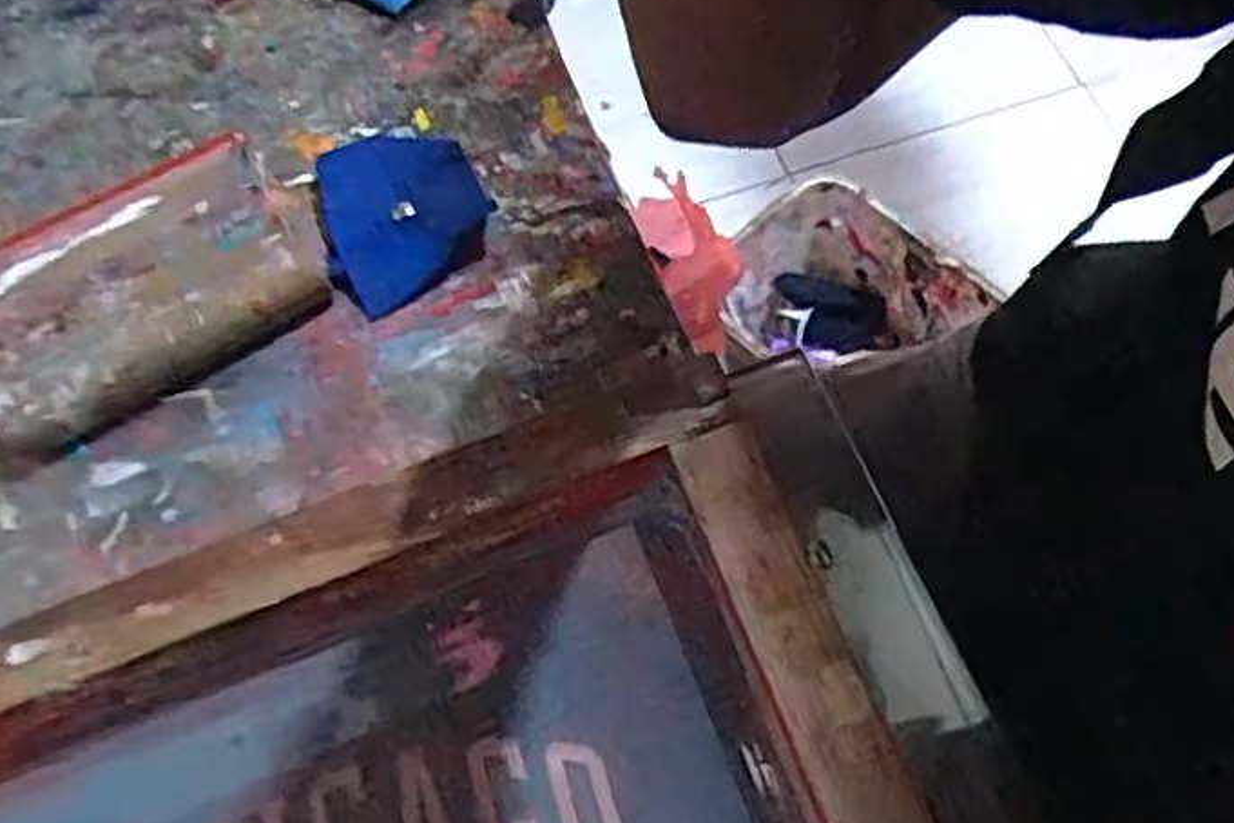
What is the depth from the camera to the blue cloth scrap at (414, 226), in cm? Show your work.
Edge pixels: (391, 132), (391, 315)
Real size across the view ≈ 7.8 cm
Size in the image = 315 - 132 = 183 px
Focal length ≈ 1070 px
Distance from the camera = focal length * real size / size in the image = 1070 * 7.8 / 183 = 45.6 cm
